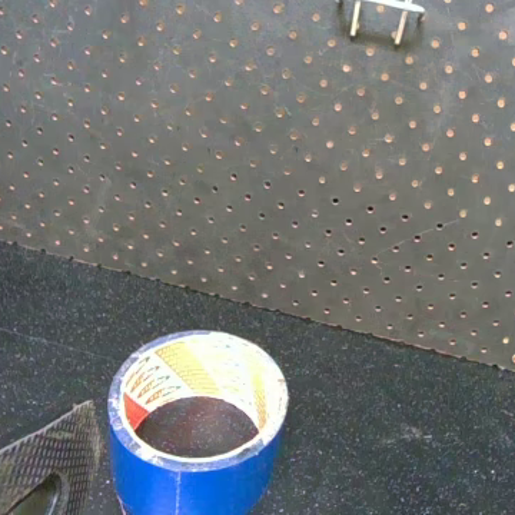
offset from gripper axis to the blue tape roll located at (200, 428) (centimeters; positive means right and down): -7.0, 14.2
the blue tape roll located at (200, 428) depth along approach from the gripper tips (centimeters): 12.1
